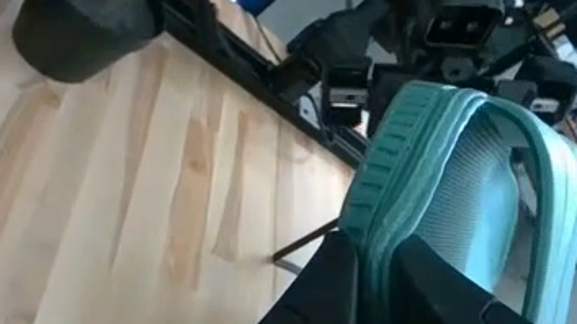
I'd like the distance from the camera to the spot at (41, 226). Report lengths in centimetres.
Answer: 43.8 centimetres
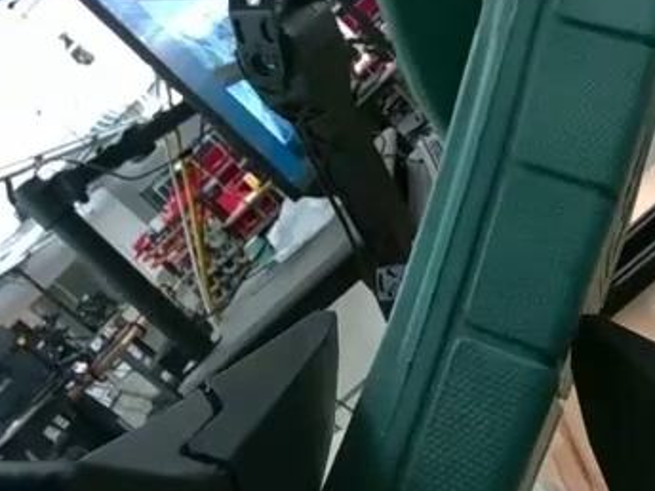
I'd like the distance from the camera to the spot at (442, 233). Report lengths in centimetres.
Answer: 8.8 centimetres
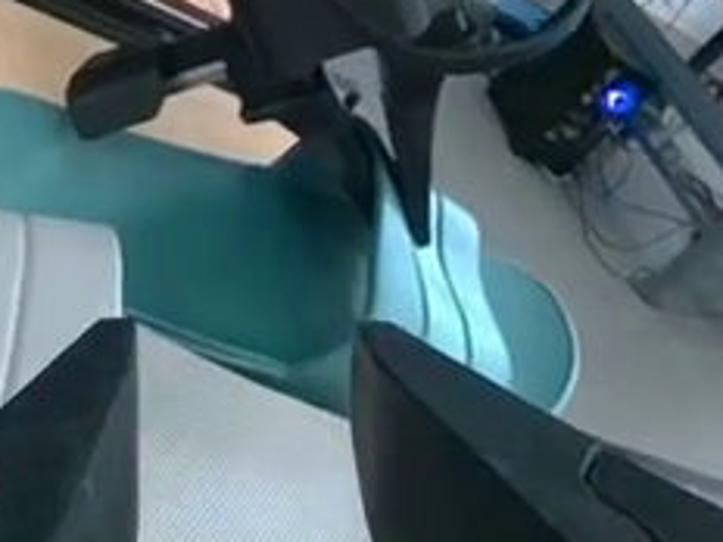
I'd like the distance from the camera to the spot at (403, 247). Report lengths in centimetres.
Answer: 34.5 centimetres
